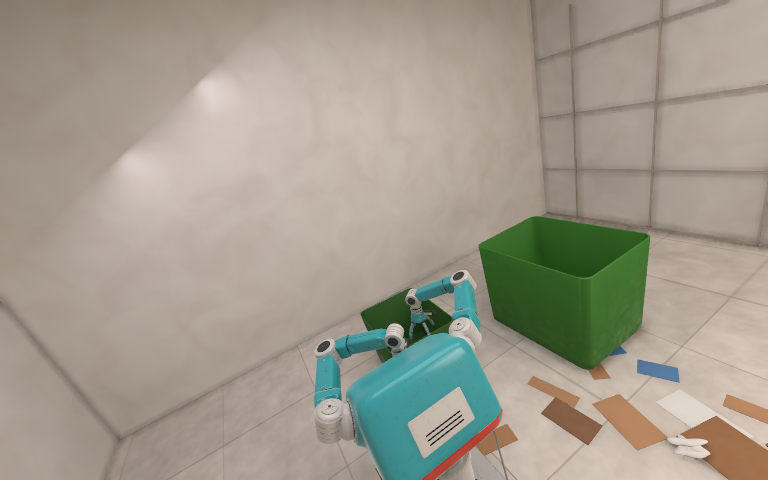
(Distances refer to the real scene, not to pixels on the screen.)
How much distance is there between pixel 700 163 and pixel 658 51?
89.8 centimetres

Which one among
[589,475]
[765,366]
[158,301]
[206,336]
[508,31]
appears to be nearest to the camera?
[589,475]

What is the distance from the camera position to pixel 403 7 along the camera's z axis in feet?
7.864

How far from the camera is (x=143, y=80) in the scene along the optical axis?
1794 mm

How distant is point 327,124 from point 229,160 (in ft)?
2.437

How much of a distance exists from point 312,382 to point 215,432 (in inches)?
25.66

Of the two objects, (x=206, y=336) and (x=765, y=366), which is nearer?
(x=765, y=366)

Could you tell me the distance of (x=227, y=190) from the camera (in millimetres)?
2112

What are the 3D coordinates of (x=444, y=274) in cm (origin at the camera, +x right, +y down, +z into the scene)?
(59.4, 33.9, 302.4)

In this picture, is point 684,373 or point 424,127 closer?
point 684,373

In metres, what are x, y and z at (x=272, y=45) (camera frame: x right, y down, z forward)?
(-0.743, -1.296, 2.051)

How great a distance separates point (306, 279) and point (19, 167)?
1724 mm

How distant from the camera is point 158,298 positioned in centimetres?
206.1

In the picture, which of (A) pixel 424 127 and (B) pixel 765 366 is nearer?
(B) pixel 765 366

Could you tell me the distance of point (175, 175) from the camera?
1960mm

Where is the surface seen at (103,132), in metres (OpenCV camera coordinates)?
(-1.606, -0.615, 1.763)

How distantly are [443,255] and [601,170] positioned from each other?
1.720m

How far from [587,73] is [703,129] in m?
0.993

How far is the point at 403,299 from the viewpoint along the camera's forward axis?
2.222m

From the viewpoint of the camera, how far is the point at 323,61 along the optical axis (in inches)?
87.25

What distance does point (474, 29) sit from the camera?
8.945 ft

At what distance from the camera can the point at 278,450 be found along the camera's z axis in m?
1.739

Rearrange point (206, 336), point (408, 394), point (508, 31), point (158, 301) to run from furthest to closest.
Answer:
point (508, 31) → point (206, 336) → point (158, 301) → point (408, 394)
